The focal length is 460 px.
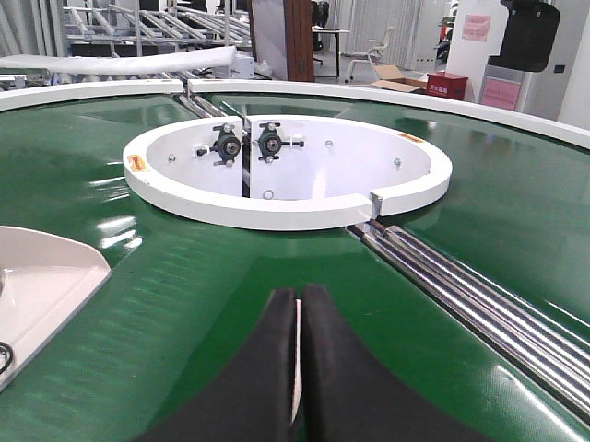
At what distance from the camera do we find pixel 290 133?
118.0 centimetres

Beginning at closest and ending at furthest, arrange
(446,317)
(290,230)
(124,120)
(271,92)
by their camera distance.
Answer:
(446,317), (290,230), (124,120), (271,92)

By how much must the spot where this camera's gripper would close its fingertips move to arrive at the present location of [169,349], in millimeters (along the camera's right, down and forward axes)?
(-123, 107, 319)

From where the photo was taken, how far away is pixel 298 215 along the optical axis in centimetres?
65.8

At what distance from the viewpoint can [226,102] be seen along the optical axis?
1.50 meters

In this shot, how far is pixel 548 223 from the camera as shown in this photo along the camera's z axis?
76.5 cm

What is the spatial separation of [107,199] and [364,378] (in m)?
0.73

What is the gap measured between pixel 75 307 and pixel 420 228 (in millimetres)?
499

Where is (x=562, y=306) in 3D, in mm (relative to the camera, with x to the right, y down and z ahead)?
(320, 119, 551)

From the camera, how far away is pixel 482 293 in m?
0.56

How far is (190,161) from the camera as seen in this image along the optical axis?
3.421ft

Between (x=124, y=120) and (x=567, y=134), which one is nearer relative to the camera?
(x=124, y=120)

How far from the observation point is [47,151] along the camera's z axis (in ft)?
3.06

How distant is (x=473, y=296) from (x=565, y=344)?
0.11m

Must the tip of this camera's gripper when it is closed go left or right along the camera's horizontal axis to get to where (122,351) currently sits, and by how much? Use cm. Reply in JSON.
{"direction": "left", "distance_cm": 16.5}

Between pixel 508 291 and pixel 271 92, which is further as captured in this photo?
pixel 271 92

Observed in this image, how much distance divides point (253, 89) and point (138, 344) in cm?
133.3

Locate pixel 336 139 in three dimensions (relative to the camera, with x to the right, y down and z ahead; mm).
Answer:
(102, -176, 1173)

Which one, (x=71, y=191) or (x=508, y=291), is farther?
(x=71, y=191)

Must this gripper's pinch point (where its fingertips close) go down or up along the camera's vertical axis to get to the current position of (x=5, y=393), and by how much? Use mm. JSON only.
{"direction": "down", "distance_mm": 124}

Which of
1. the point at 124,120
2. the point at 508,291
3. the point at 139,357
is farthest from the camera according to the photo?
the point at 124,120

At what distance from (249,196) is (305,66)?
110.0cm

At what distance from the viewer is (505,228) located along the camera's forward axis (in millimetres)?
738

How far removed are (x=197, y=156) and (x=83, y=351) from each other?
68.3 cm

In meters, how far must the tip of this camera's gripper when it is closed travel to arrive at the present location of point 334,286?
0.44

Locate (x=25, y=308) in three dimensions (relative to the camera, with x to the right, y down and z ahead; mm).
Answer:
(-284, 106, 478)

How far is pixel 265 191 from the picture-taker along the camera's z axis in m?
1.23
